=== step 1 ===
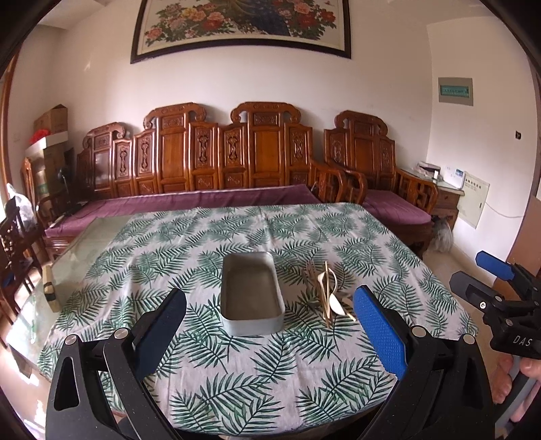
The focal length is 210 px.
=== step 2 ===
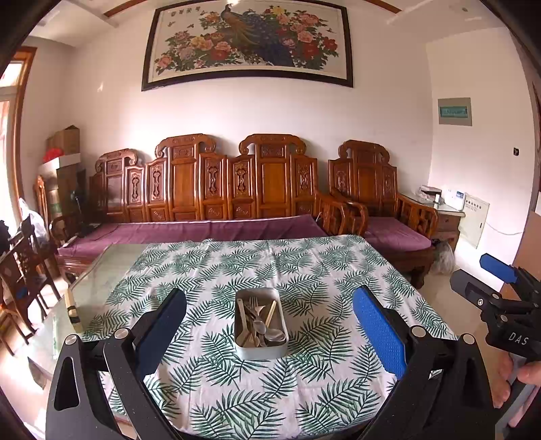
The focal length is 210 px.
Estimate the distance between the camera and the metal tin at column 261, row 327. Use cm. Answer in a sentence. Measured from the camera, the metal tin at column 261, row 327 is 48.9 cm away.
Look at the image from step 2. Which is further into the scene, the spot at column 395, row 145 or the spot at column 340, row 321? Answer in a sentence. Between the spot at column 340, row 321 and the spot at column 395, row 145, the one that lies farther from the camera is the spot at column 395, row 145.
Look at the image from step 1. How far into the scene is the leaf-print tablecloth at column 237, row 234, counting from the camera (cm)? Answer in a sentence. From the lens, the leaf-print tablecloth at column 237, row 234 is about 70.3 cm away.
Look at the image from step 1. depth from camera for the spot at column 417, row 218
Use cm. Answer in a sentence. In camera coordinates, the spot at column 417, row 218 has a depth of 113.1 cm.
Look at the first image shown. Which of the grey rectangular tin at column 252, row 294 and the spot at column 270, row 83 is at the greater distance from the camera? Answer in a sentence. From the camera's viewpoint, the farther of the grey rectangular tin at column 252, row 294 and the spot at column 270, row 83 is the spot at column 270, row 83.
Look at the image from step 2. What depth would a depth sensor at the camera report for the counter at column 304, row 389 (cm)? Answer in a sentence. Looking through the camera, the counter at column 304, row 389 is about 33.8 cm away.
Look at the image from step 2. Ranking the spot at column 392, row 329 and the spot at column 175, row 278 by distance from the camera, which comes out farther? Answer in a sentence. When the spot at column 392, row 329 and the spot at column 175, row 278 are compared by camera distance, the farther is the spot at column 175, row 278.
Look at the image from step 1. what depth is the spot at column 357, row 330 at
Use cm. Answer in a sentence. Along the camera's viewing axis, the spot at column 357, row 330 is 37.2 cm out.
